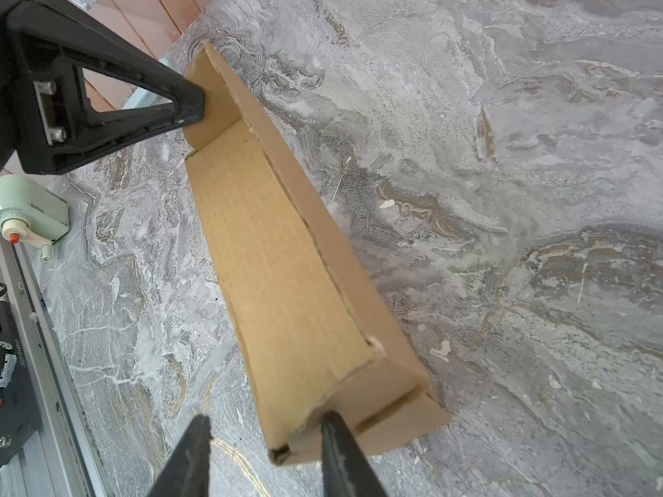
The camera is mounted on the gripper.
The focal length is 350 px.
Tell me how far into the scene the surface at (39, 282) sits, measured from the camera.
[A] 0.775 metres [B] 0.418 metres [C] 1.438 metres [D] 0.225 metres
[B]
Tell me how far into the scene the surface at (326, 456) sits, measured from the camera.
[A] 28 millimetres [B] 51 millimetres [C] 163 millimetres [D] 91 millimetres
[D]
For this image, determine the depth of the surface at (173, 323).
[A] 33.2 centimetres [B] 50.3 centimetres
[A]
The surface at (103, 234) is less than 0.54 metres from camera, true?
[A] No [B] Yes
[B]
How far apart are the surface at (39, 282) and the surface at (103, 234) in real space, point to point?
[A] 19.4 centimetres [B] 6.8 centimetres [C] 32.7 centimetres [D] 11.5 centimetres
[D]
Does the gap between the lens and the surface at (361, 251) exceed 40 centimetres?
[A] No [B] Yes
[A]
